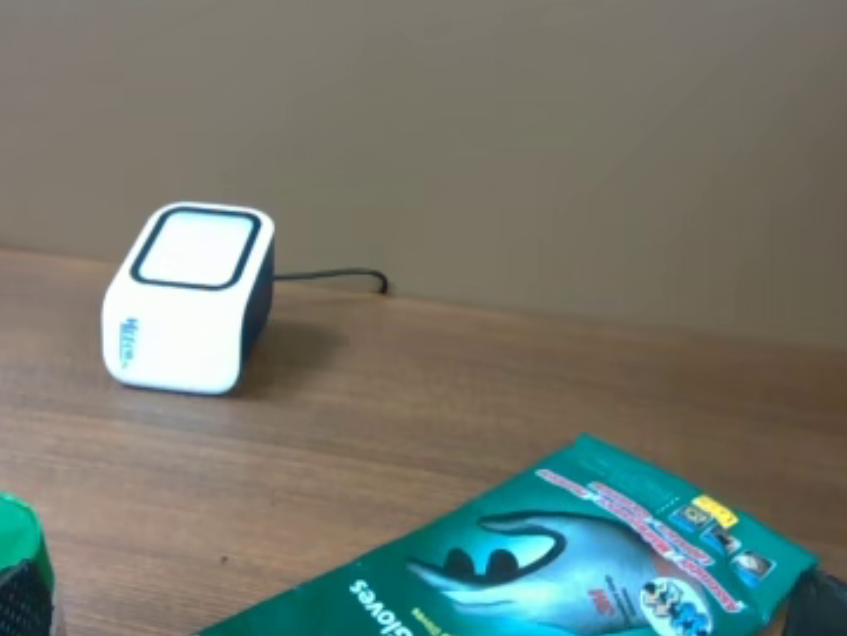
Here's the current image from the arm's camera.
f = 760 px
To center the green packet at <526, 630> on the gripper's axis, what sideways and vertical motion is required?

right 43 millimeters; down 168 millimeters

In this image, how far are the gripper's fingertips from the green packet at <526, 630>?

233 millimeters

